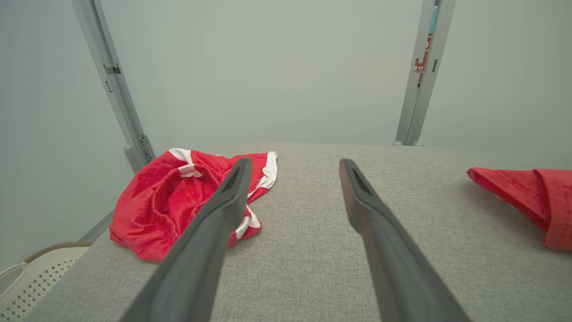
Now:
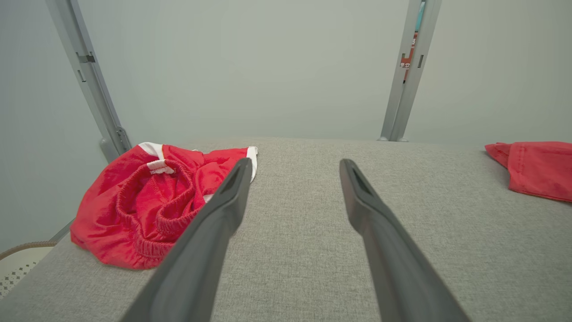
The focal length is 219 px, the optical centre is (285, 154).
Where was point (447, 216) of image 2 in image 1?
[464, 218]
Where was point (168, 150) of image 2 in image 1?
[196, 155]
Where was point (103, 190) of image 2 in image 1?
[137, 193]
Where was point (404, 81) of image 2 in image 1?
[418, 85]
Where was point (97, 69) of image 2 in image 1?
[122, 79]
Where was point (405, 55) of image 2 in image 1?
[418, 60]
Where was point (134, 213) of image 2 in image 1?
[168, 214]
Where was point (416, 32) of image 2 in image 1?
[430, 35]
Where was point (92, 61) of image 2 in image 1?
[117, 72]
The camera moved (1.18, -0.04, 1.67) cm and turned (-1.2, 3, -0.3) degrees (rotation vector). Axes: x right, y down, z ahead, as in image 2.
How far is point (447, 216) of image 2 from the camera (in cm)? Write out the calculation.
Match in image 1: (464, 218)
Lens distortion: small
Corrected for the turn = (464, 218) rotated by (1.2, -3, 0.3) degrees = (444, 211)
Disparity in y = 211 - 216 = -5 px, too small to triangulate
Depth by eye ≈ 24.5 cm
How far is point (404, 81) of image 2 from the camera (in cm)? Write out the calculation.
Match in image 1: (418, 85)
Lens distortion: small
Corrected for the turn = (418, 85) rotated by (1.2, -3, 0.3) degrees = (404, 83)
Disparity in y = 83 - 81 = 2 px, too small to triangulate
Depth by eye ≈ 64.2 cm
